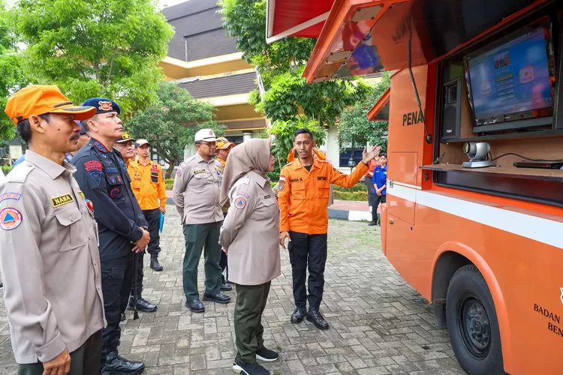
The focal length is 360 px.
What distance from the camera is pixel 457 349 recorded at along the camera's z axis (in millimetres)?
2945

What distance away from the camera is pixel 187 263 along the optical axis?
4.19 m

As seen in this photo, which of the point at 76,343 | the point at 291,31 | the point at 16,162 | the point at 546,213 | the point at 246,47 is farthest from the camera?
the point at 246,47

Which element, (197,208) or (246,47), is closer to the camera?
(197,208)

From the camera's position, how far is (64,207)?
1.69 m

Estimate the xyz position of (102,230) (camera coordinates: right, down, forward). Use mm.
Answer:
(-1341, 323, 2672)

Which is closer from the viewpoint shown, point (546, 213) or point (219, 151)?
point (546, 213)

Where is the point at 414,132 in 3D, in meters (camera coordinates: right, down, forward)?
(1.32, -0.55, 3.54)

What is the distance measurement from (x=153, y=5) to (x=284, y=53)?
5.38 metres

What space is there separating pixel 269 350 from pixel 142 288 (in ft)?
7.11

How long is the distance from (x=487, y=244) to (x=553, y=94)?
1025 millimetres

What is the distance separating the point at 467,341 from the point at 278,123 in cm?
554

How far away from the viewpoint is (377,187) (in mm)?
8891

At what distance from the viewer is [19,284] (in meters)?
1.43

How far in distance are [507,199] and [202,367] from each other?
8.74ft

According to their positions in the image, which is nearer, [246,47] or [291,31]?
[291,31]

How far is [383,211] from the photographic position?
4.43 m

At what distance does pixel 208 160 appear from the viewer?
4.58 meters

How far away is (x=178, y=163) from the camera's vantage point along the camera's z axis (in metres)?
23.8

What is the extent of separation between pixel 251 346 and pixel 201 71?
2417 centimetres

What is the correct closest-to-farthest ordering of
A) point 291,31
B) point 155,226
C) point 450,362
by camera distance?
point 450,362
point 291,31
point 155,226

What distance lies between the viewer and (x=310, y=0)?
3.58 m

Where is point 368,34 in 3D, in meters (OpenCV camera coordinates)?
(0.58, -1.02, 2.37)
